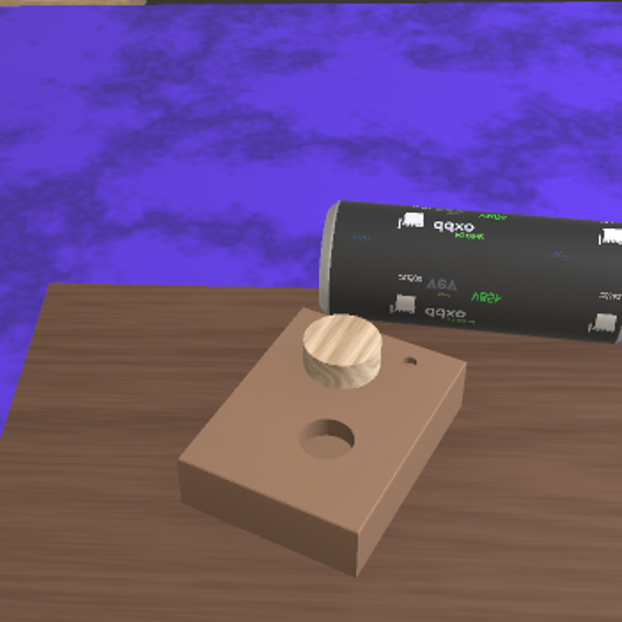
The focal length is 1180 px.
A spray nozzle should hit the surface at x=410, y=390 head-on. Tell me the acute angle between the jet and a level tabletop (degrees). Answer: 90 degrees
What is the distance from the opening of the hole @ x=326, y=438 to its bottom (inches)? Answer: 0.4 inches
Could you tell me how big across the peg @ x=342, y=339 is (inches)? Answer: 1.2 inches
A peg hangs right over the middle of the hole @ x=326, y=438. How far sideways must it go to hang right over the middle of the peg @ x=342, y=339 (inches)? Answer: 1.7 inches
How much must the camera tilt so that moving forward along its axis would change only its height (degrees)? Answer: 50 degrees
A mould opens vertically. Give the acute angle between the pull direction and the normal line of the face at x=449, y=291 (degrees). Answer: 74 degrees
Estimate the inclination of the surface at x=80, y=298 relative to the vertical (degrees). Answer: 90 degrees
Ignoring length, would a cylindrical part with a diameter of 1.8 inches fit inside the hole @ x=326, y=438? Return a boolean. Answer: false
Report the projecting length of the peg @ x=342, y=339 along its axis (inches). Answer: 0.5 inches
